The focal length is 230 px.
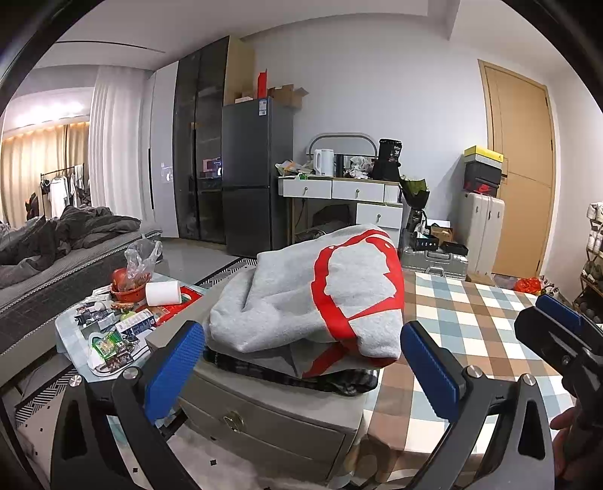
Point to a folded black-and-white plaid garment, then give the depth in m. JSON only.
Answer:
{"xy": [339, 381], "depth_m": 0.272}

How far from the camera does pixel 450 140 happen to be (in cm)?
144.3

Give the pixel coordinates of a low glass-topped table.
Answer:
[75,339]

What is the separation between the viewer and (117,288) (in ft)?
2.307

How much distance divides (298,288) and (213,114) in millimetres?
2041

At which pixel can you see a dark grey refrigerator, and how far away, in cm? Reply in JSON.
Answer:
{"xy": [256, 181], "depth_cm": 167.7}

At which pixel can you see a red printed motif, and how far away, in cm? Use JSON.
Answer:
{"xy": [327, 307], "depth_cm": 24.4}

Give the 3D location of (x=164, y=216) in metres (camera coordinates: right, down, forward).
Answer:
(-1.518, -0.434, 2.237)

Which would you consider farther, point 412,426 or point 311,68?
point 311,68

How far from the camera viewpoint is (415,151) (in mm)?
1602

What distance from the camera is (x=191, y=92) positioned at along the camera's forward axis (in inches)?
65.17

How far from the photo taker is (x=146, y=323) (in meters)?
0.591

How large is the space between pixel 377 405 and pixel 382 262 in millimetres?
220

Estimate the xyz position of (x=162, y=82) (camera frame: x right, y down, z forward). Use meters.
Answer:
(-1.537, -1.927, 1.695)

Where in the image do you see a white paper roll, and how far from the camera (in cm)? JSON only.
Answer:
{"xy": [163, 293], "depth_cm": 70.4}

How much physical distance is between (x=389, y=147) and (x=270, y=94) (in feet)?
3.914

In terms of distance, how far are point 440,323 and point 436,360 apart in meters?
0.479

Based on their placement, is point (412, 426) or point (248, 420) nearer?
point (412, 426)

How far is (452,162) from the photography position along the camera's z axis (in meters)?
1.503

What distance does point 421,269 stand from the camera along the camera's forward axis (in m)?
1.262

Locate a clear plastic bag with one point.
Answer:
[130,287]

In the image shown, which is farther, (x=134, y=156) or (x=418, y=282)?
(x=134, y=156)

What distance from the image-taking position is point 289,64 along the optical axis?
167.1 centimetres
